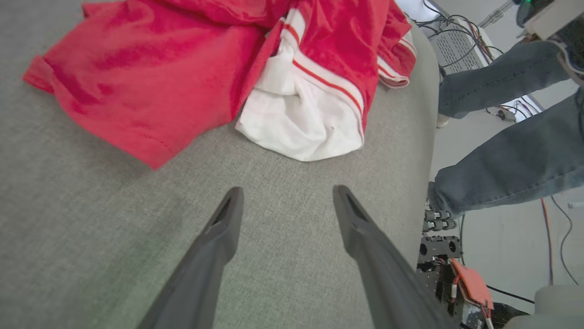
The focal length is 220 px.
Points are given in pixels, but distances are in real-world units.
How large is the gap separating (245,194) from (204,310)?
0.319ft

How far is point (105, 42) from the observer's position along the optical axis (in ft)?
0.426

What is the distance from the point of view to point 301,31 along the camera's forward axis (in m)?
0.181

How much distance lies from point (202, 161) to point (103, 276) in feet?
0.257

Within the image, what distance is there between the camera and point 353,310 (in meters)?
0.174

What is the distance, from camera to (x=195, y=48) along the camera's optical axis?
157 mm

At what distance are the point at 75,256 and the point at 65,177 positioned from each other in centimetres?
4.2

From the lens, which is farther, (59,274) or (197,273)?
(59,274)

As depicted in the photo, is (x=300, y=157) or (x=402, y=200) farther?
(x=402, y=200)

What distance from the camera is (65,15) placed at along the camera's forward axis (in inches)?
5.81

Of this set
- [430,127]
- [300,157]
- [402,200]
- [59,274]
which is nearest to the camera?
[59,274]

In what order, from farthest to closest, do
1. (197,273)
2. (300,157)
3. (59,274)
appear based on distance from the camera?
(300,157), (59,274), (197,273)

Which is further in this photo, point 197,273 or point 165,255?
point 165,255

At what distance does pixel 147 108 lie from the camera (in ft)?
0.426

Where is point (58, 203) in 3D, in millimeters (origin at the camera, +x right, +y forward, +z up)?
(-121, 113, -23)

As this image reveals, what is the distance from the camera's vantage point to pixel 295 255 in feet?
0.521

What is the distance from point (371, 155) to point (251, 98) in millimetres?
133

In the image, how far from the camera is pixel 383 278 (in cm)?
6.5

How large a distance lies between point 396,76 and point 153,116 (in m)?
0.265

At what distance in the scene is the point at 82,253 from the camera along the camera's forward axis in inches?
4.33

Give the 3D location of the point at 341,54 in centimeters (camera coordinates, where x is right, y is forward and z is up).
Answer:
(4.8, 20.8, 9.7)

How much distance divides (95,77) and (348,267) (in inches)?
8.39

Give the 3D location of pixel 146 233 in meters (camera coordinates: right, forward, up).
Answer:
(-0.080, 0.124, -0.041)
